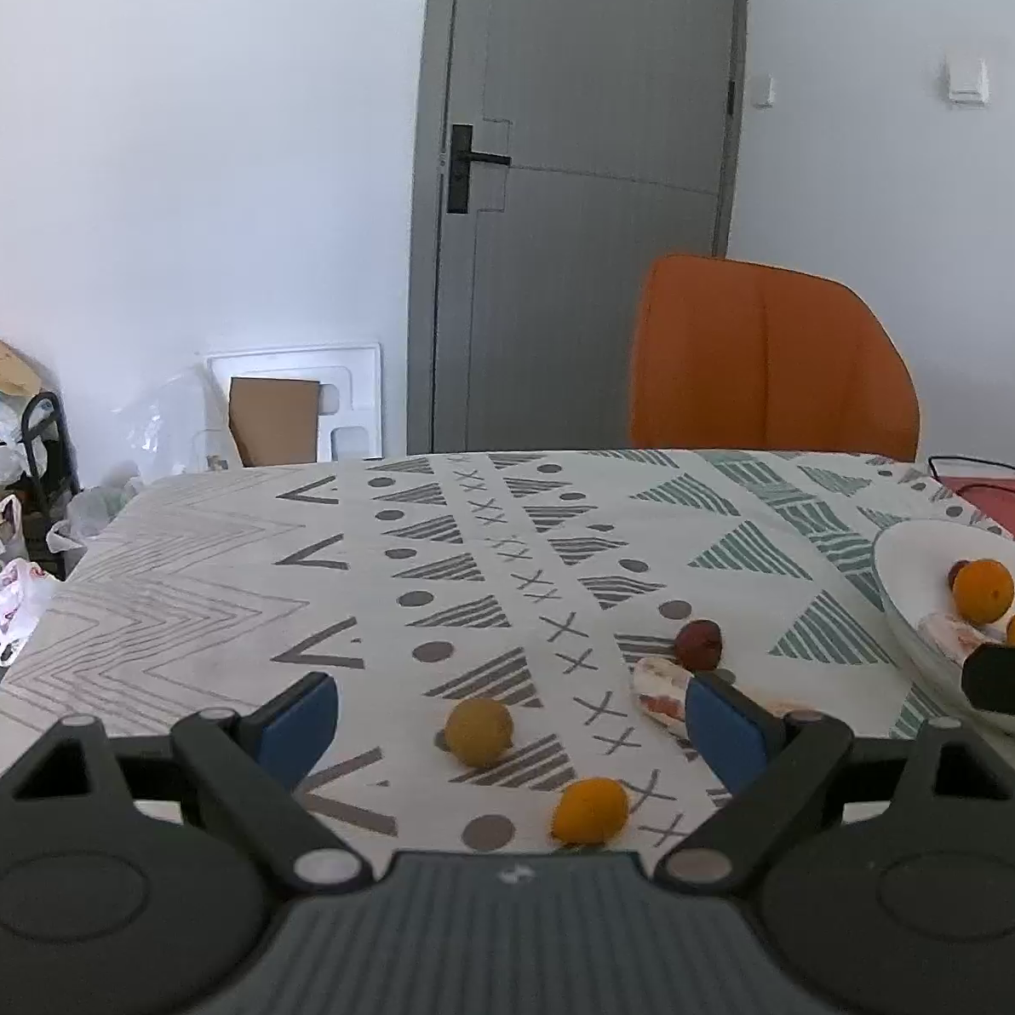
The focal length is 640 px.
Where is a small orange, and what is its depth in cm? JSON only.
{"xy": [590, 811], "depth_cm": 19.9}
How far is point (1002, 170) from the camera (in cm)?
71.0
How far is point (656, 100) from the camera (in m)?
1.386
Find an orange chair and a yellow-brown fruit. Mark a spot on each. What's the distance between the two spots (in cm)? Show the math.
Orange chair: at (769, 372), depth: about 80.0 cm
Yellow-brown fruit: at (479, 730), depth: about 22.8 cm
Gap across the image: about 46.3 cm
Depth gap = 80.0 - 22.8 = 57.2 cm
Distance = sqrt(gap across the image^2 + depth gap^2) = sqrt(46.3^2 + 57.2^2) = 73.6 cm
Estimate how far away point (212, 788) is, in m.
0.071
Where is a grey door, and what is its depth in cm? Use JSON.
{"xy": [573, 202], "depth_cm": 149.1}
